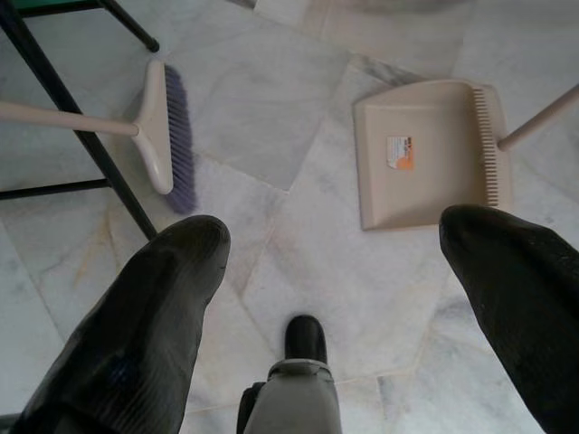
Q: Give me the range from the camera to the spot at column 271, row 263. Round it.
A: 26 inches.
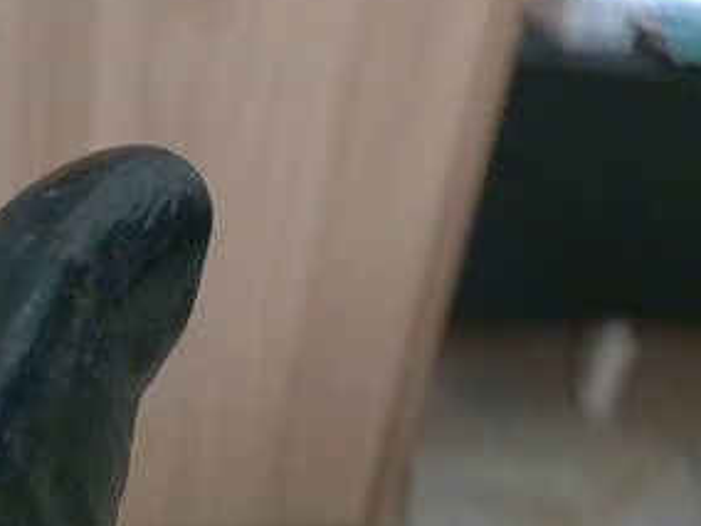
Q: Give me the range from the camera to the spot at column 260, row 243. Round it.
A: 31 inches.
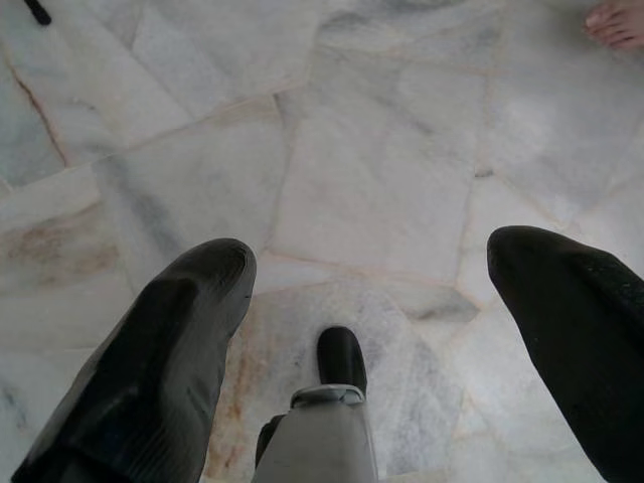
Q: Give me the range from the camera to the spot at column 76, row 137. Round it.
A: 28 inches.
